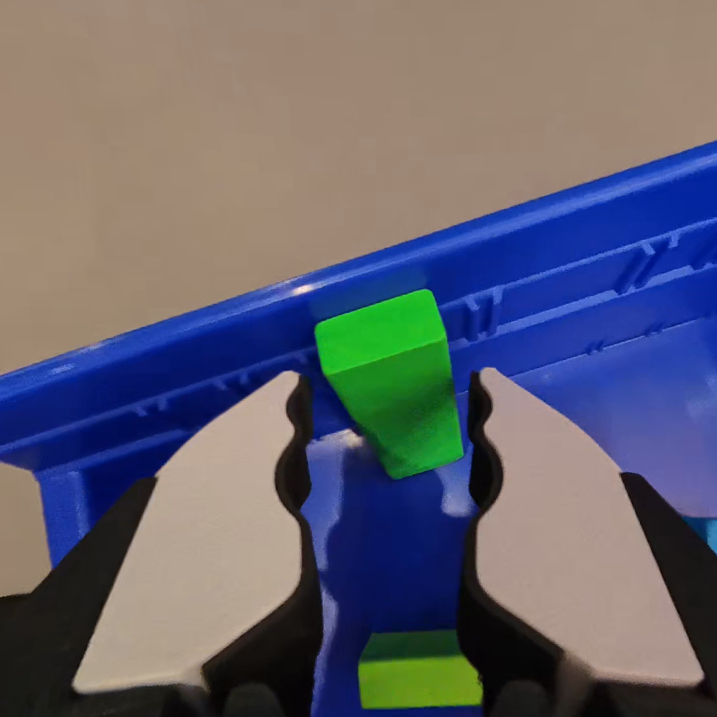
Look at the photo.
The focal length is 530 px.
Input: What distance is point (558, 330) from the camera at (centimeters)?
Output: The camera is 16.9 centimeters from point (558, 330).
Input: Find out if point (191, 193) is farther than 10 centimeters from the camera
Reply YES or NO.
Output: YES.
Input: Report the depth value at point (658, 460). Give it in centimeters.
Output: Estimated at 18.5 centimeters.
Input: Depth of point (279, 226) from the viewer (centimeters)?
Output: Approximately 24.3 centimeters.
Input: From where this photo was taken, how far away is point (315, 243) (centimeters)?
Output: I'd estimate 23.7 centimeters.
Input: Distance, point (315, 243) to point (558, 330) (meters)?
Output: Close to 0.115 meters.
